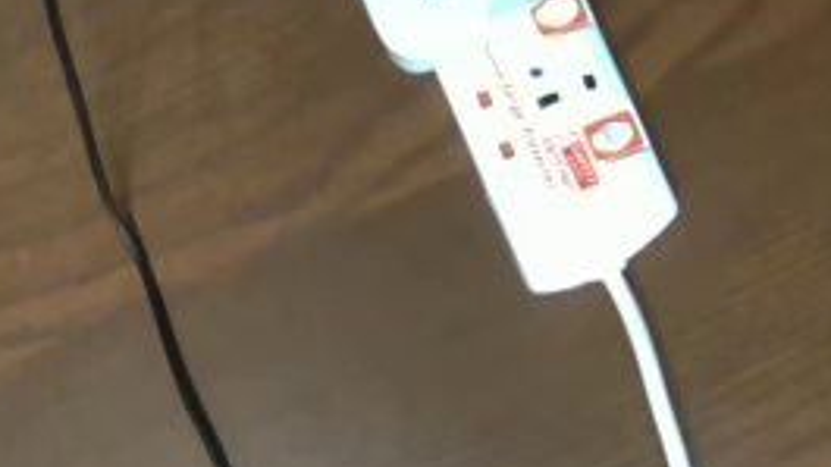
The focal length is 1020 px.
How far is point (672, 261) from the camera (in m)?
0.414
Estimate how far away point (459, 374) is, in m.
0.430
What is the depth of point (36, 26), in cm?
46.4
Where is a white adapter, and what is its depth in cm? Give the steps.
Location: (481, 10)
Endpoints: (436, 72), (587, 4)
Span in pixels = √((587 - 436)² + (72 - 4)²) = 166 px
Actual span ≈ 6.5 cm
Distance = focal length · actual span / span in pixels = 1020 · 6.5 / 166 = 39.9 cm
